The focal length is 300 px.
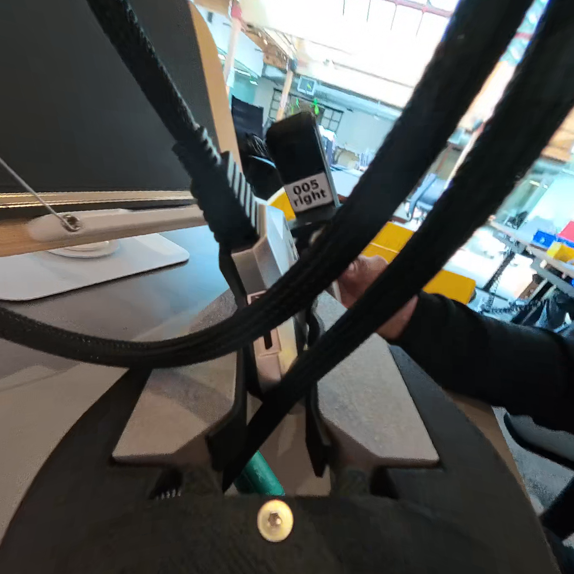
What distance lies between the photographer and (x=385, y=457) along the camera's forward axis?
0.06 metres

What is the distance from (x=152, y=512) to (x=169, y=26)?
0.42 m

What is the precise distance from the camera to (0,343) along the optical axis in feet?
0.67

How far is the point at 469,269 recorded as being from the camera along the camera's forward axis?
4591 millimetres

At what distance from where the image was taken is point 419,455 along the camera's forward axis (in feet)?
0.20

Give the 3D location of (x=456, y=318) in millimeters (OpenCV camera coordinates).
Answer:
(180, 36, 322)

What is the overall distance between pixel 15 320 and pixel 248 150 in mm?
2305

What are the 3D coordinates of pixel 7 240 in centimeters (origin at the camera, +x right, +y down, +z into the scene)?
(-17.5, -2.8, 18.4)

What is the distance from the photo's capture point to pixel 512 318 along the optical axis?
2.95 meters

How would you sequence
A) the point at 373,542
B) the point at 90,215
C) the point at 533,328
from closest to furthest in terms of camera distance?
the point at 373,542 < the point at 90,215 < the point at 533,328

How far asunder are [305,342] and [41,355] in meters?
0.21

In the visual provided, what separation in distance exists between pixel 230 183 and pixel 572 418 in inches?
16.17

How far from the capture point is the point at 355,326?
0.200ft

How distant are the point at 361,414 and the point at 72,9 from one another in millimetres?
337

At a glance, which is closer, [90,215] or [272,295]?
[272,295]

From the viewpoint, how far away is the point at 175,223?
0.29 metres

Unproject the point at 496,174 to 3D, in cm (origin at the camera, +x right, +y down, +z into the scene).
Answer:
(2.8, -1.4, 4.2)

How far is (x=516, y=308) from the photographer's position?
3135mm

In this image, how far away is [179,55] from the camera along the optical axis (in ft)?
1.09

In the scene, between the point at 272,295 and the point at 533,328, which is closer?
the point at 272,295

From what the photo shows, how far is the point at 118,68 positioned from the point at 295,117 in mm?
156

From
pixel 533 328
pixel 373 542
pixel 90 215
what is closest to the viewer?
pixel 373 542

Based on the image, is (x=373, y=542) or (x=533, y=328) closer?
(x=373, y=542)
